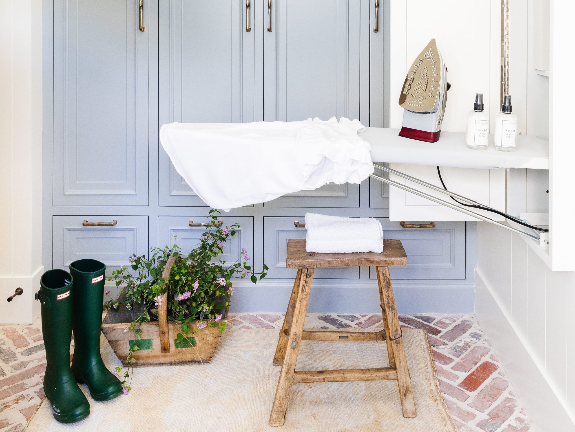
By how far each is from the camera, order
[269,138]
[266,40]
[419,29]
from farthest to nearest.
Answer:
1. [266,40]
2. [419,29]
3. [269,138]

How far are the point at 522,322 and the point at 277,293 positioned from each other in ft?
4.10

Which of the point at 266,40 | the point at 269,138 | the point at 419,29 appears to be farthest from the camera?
the point at 266,40

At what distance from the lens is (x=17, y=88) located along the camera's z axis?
95.5 inches

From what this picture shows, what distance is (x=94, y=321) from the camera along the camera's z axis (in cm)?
186

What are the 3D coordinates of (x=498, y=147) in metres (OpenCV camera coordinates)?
(0.68, -0.22, 1.53)

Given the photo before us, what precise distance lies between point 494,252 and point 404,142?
1018mm

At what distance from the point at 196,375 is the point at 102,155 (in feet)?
4.25

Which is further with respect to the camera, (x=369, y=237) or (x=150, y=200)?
(x=150, y=200)

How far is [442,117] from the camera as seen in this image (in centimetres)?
164

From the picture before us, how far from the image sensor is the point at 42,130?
254 cm

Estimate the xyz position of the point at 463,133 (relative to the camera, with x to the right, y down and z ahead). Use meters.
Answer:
(0.67, -0.31, 1.81)

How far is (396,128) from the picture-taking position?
189 centimetres

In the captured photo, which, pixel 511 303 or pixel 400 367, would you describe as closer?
pixel 400 367

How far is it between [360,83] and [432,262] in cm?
104

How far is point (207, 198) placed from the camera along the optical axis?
1604 millimetres

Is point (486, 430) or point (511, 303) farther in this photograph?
point (511, 303)

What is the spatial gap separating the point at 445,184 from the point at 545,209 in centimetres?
38

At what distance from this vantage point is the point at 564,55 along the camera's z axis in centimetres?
129

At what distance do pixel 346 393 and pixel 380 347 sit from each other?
43 centimetres

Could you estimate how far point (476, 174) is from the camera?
1955 mm

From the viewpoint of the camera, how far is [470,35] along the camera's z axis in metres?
1.90

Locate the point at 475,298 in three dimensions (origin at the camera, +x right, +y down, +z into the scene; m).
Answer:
(1.03, 0.45, 2.61)
